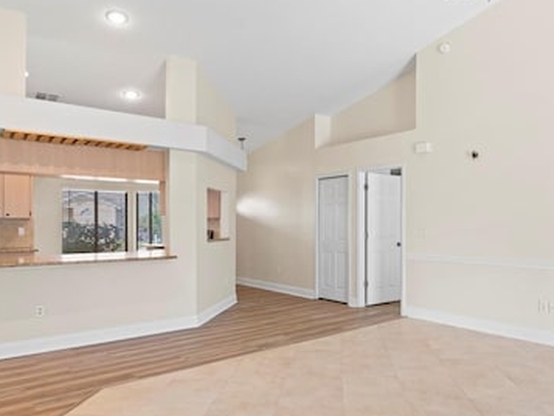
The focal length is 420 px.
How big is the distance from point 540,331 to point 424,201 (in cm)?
210

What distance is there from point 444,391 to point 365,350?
1181 millimetres

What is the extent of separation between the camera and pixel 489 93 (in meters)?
4.90

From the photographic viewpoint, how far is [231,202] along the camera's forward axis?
701cm

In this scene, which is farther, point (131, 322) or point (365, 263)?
point (365, 263)

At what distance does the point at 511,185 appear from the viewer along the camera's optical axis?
15.2 feet

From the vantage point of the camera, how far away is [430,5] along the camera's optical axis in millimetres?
4793

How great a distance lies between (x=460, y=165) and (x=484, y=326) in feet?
6.56

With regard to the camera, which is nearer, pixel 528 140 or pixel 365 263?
pixel 528 140

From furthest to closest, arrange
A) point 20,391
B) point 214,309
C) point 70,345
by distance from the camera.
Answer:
point 214,309, point 70,345, point 20,391

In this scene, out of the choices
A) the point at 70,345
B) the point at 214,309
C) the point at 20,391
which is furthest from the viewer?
the point at 214,309

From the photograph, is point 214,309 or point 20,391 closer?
point 20,391

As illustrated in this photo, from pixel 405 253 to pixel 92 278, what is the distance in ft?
12.8

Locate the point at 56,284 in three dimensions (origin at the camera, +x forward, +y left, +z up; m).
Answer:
(4.53, 2.24, -0.81)

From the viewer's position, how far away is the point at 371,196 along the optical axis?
6515 mm

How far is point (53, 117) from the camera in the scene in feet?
14.4

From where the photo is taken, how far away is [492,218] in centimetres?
480

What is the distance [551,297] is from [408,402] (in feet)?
8.04

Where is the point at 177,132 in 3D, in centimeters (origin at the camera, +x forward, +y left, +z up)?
(509, 112, 85)

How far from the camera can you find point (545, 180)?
4.36m

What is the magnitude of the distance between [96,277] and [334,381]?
286 centimetres

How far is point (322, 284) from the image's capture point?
7174 mm

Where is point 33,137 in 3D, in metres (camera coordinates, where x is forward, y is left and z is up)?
(4.51, 2.39, 0.68)
